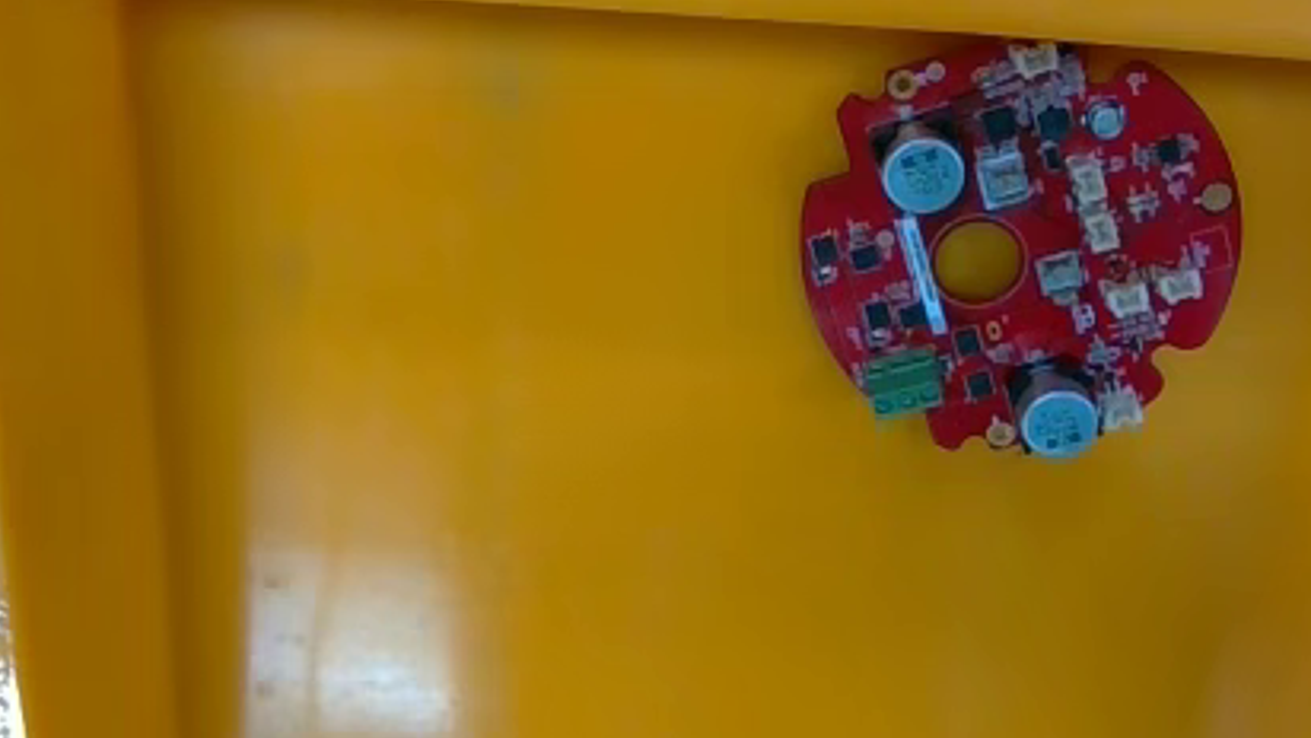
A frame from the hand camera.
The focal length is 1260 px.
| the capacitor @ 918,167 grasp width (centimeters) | 1.7 |
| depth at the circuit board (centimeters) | 26.1 |
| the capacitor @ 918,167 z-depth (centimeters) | 24.6 |
